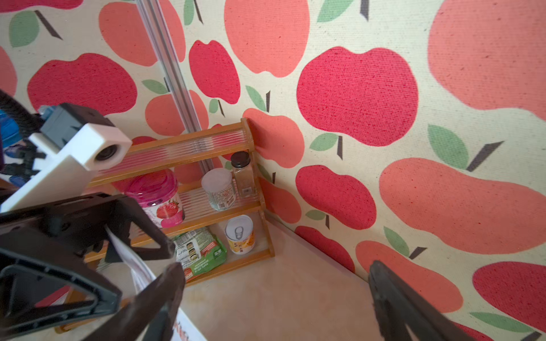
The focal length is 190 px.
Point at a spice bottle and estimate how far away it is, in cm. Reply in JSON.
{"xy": [241, 165], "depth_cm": 42.5}
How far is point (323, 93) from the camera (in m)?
0.330
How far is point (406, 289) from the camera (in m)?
0.075
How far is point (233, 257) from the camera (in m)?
0.517
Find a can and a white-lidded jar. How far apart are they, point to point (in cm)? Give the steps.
Can: at (239, 228), depth ≈ 50.8 cm
White-lidded jar: at (217, 183), depth ≈ 43.0 cm
Offset in the image plane ≈ 12.2 cm
Depth offset = 50.8 - 43.0 = 7.8 cm
Straight-line distance = √(offset in the image plane² + depth offset²) = √(12.2² + 7.8²) = 14.5 cm
